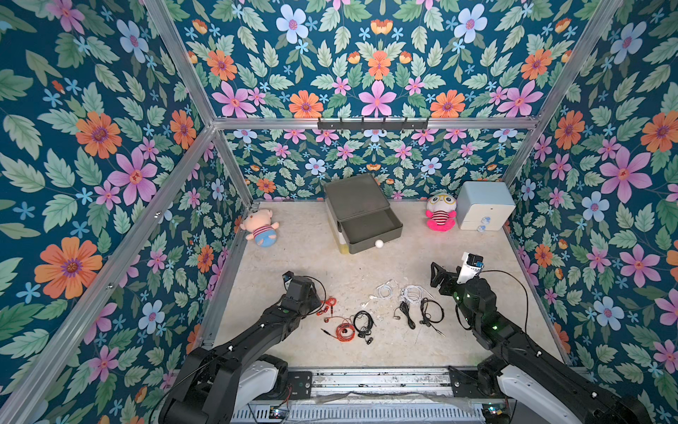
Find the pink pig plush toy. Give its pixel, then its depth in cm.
(257, 222), 105.7 cm
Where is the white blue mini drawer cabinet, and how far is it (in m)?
(481, 206), 1.008 m
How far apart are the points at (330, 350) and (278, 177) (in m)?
0.750
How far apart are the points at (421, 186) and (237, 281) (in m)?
0.877
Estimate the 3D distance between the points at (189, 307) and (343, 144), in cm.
80.4
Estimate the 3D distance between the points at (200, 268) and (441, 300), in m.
0.866
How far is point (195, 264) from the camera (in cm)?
90.1
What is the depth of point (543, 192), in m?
0.953
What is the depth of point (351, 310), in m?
0.902
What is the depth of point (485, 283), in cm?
62.8
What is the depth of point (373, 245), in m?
0.866
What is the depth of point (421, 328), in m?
0.859
